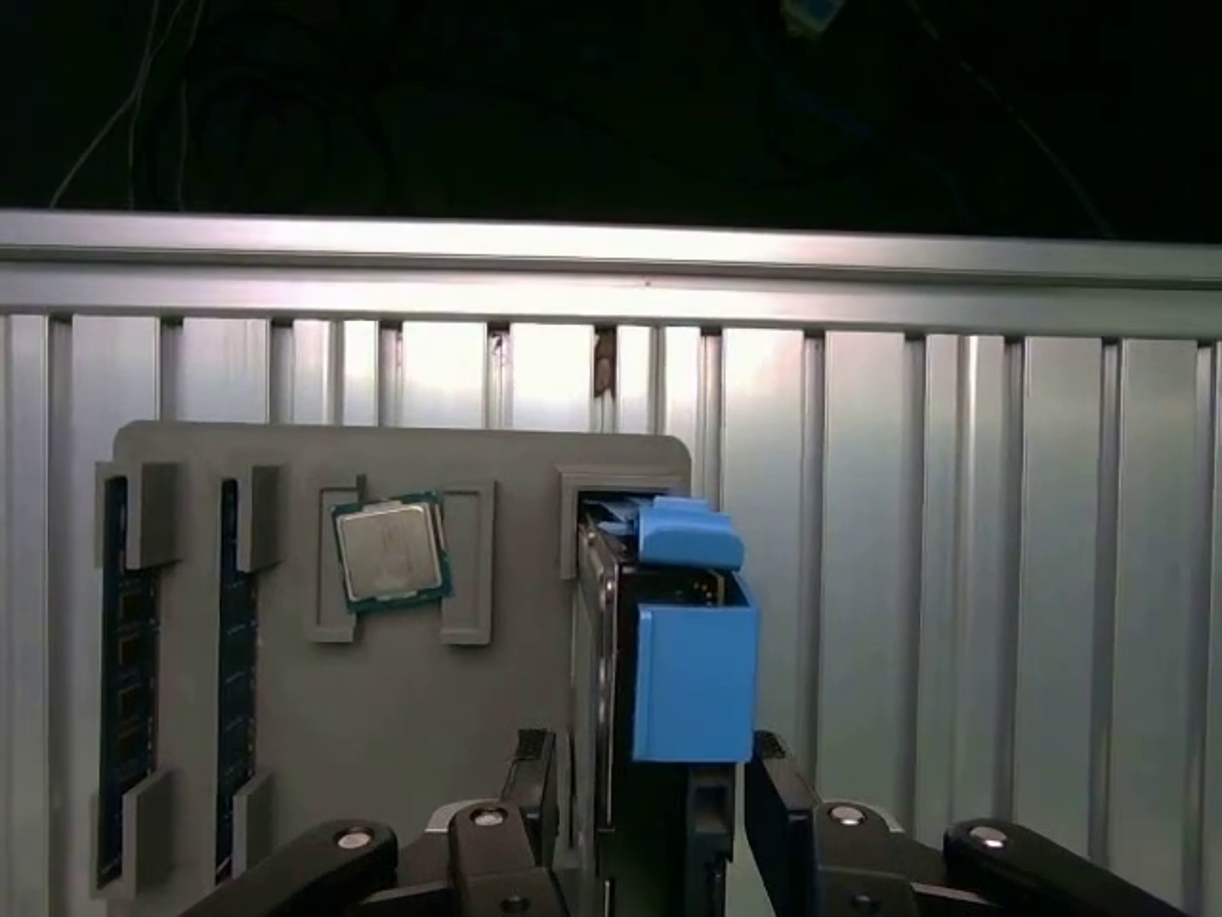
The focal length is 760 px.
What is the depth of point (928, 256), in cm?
28.5
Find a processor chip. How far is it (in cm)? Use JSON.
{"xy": [388, 539], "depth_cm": 25.8}
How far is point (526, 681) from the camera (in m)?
0.272
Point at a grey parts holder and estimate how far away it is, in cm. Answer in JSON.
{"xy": [388, 715], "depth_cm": 27.0}
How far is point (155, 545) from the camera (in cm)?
25.0
